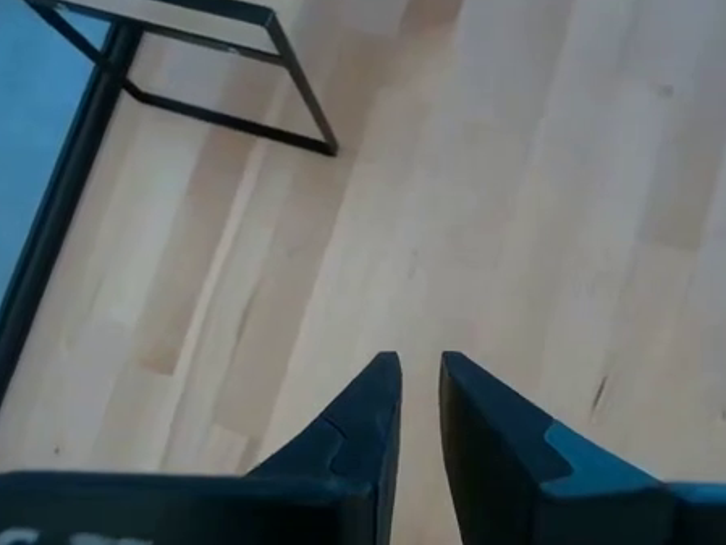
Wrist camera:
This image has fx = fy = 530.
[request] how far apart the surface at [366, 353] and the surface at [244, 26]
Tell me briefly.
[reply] Roughly 0.251 metres.
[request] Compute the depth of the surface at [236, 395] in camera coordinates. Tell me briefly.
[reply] About 0.435 metres from the camera.
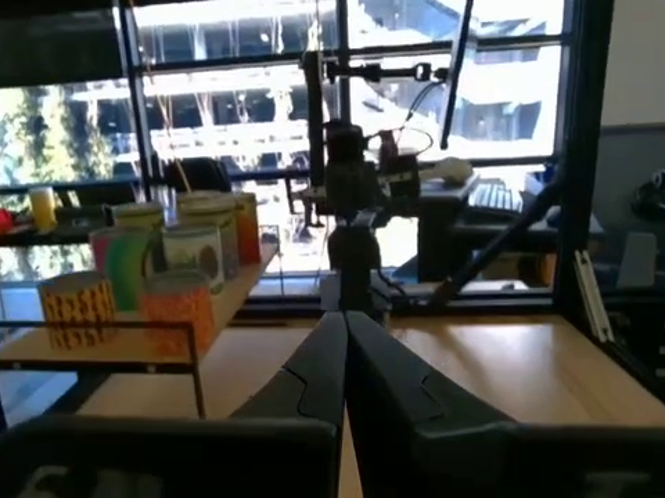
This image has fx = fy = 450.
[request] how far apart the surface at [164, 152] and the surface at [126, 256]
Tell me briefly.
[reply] Roughly 2.974 metres.
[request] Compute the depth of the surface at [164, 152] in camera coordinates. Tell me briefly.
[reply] About 3.182 metres from the camera.
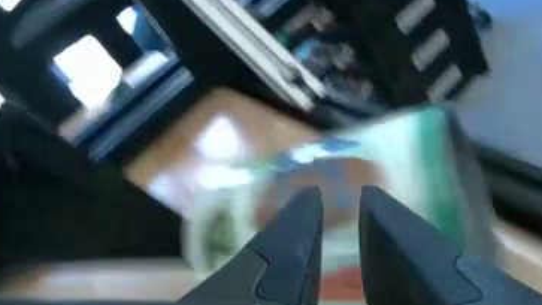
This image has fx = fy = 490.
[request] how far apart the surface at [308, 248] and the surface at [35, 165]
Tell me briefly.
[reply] Roughly 0.111 metres.
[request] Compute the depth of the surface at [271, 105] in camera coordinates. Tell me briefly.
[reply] About 0.310 metres from the camera.
